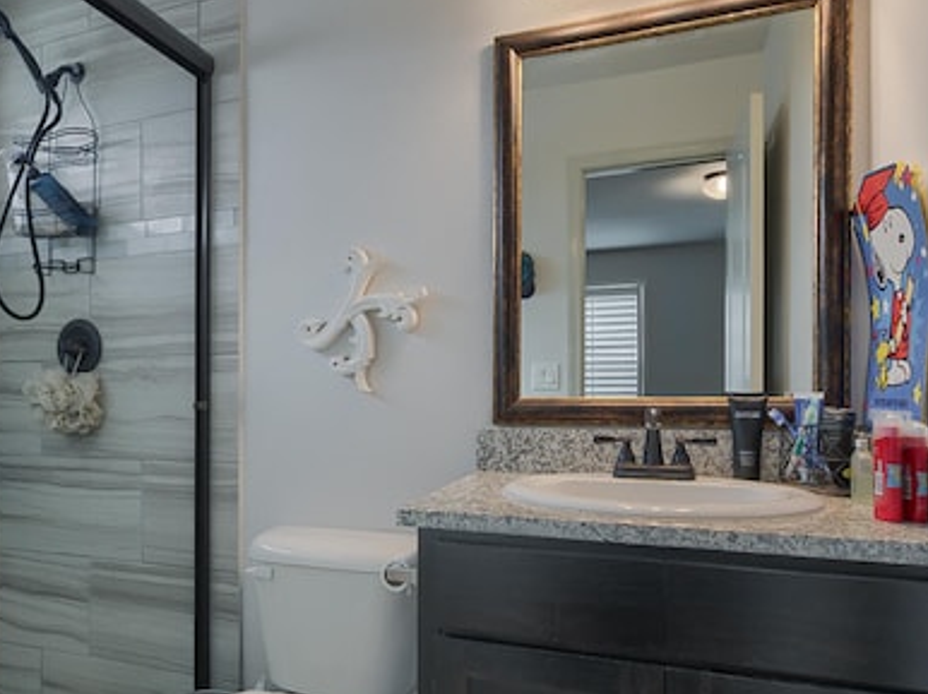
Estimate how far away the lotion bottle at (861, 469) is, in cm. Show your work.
Endpoints: (859, 431), (863, 505)
Real span ~ 12.9 cm
Span in pixels = sqrt((863 - 859)**2 + (505 - 431)**2) = 74 px
Focal length ~ 720 px
Depth = focal length * real span / span in pixels = 720 * 12.9 / 74 = 125.5 cm
